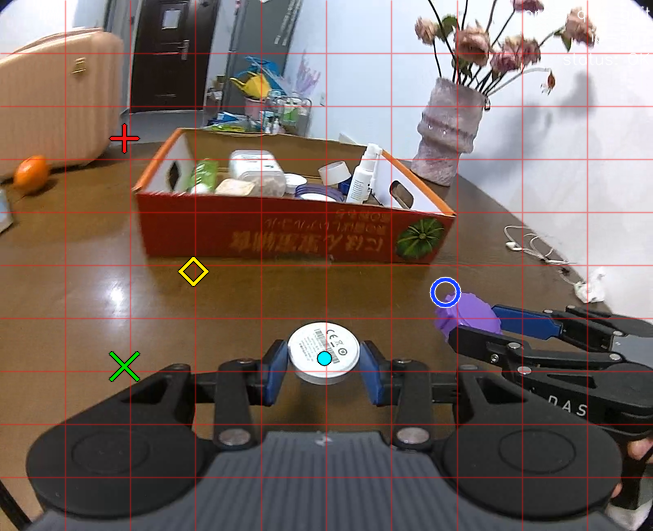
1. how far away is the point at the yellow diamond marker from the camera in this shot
253 mm.
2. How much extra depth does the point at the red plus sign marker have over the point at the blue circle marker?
2171 mm.
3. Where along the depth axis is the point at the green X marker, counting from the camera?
167 mm.
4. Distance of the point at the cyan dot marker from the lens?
143 mm.
